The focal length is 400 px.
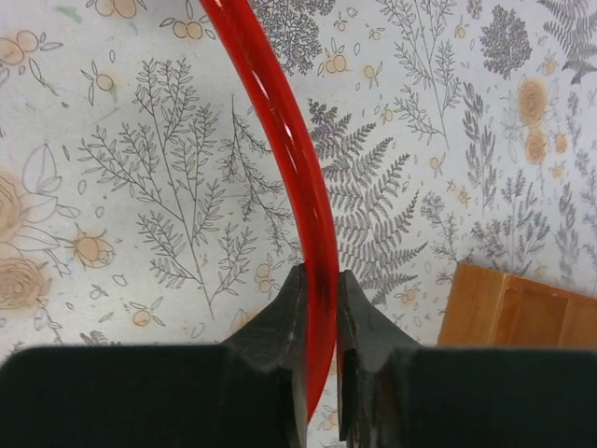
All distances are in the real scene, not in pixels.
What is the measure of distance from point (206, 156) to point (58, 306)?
11.5 cm

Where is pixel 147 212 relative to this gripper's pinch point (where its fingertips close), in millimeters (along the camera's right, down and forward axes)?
(-95, -27, 88)

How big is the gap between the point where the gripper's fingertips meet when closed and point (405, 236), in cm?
17.7

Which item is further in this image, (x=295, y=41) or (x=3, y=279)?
(x=295, y=41)

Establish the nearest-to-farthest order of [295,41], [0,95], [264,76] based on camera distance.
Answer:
[264,76] → [0,95] → [295,41]

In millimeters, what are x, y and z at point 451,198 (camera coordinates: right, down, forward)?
(126, -21, 325)

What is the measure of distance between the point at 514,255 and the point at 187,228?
292mm

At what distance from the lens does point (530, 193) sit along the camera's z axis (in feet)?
1.190

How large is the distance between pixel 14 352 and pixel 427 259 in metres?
0.275

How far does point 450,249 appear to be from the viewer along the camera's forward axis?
1.078 feet

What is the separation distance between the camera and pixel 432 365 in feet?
0.110

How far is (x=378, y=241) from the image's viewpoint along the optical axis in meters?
0.300

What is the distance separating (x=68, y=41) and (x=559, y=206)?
41.8 centimetres

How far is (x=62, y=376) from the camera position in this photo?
0.034 metres

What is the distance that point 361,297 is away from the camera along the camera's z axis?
0.111 m

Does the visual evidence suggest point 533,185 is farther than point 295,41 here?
Yes

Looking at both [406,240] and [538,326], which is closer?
[406,240]

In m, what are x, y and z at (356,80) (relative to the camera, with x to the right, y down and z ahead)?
(0.041, -0.100, 0.282)

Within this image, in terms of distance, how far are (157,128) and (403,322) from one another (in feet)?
0.741

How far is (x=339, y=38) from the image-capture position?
0.274m

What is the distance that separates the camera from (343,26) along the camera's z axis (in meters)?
0.275

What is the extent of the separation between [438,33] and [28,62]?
0.887ft

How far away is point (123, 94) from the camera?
0.745 ft

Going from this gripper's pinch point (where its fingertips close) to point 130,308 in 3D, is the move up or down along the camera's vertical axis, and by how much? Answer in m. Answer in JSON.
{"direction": "down", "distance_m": 0.028}

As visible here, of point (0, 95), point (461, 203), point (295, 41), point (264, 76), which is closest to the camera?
point (264, 76)

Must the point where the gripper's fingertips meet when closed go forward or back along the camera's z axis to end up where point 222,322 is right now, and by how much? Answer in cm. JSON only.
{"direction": "forward", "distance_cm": 11.0}

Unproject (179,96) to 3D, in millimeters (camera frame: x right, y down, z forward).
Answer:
(-68, -73, 238)
